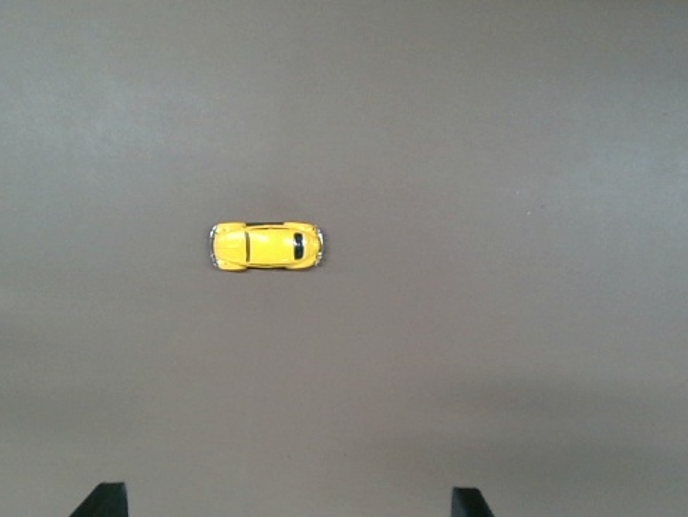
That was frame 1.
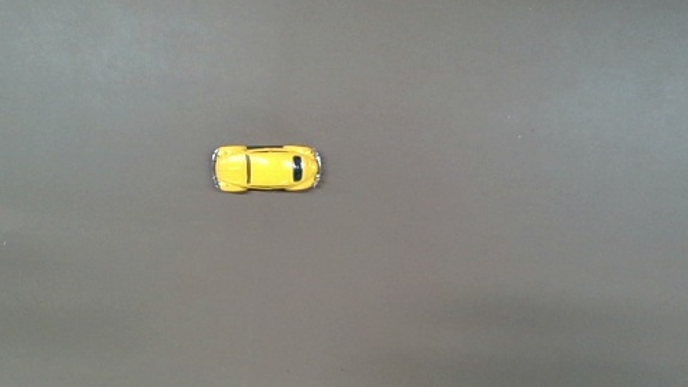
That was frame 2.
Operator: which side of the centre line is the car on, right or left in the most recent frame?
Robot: left
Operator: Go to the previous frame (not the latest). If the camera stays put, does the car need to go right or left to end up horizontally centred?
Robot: right
